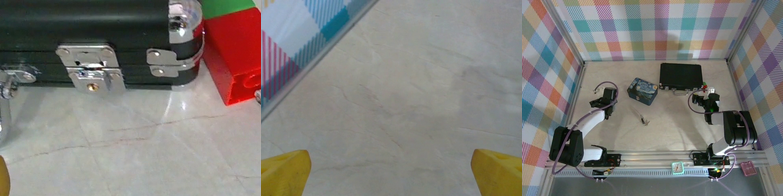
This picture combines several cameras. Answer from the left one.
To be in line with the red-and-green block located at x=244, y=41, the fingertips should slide 0.043 meters to the right.
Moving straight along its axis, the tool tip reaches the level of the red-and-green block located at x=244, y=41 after 0.079 meters.
